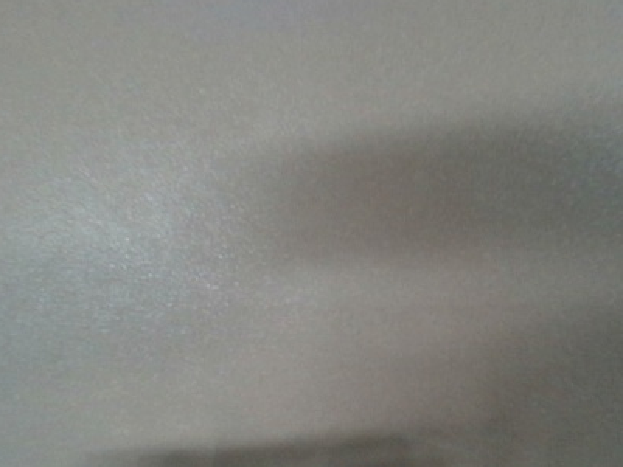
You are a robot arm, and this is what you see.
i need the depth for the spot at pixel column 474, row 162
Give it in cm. ~14.8 cm
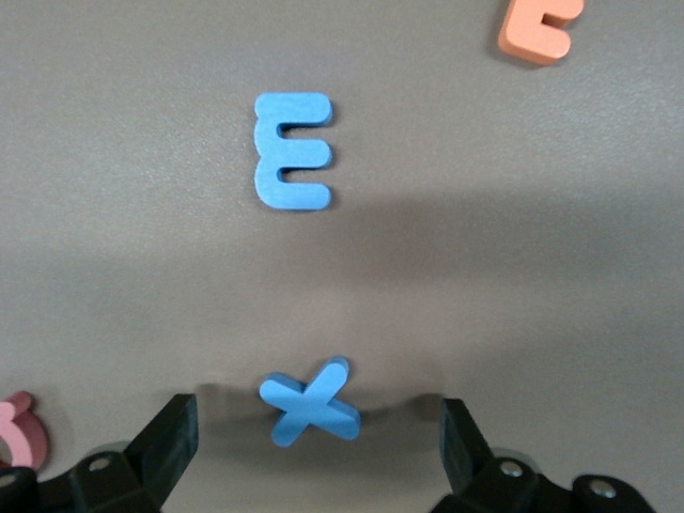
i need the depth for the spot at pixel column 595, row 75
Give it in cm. ~13.2 cm
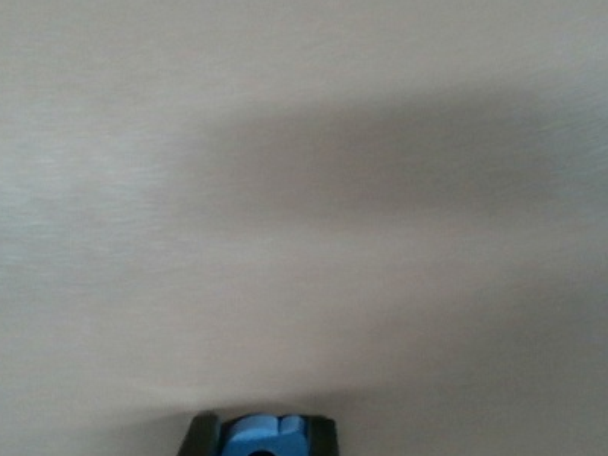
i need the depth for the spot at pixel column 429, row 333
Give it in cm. ~15.3 cm
